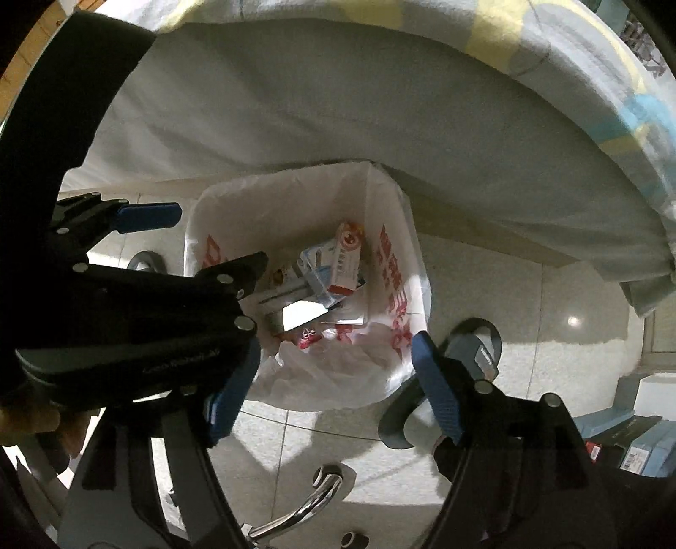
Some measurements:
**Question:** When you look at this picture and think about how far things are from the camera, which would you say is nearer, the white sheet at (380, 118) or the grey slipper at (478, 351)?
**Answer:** The white sheet

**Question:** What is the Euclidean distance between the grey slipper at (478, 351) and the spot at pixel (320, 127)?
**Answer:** 39.1 centimetres

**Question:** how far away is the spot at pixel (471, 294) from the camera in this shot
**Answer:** 44.4 centimetres

